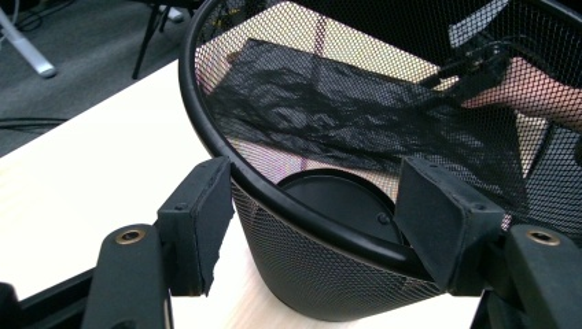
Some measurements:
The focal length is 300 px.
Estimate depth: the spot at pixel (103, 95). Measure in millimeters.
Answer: ~1410 millimeters
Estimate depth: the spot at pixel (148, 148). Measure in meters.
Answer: ~0.444 meters
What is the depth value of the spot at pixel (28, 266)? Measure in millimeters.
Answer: ~338 millimeters
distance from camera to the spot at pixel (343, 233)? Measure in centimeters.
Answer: ~9.5 centimeters
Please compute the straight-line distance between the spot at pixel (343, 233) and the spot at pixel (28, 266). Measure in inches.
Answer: ~16.2 inches
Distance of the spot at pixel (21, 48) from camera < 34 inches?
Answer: no
